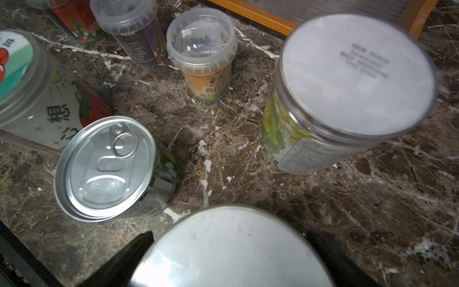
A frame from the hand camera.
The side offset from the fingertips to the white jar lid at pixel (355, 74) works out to 7.0 cm right.
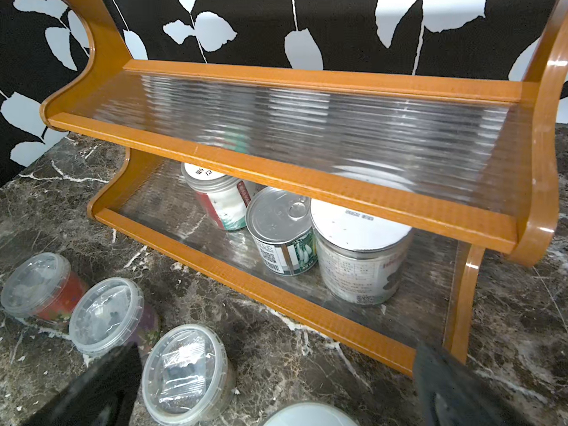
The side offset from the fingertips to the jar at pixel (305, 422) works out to 1.8 cm right.
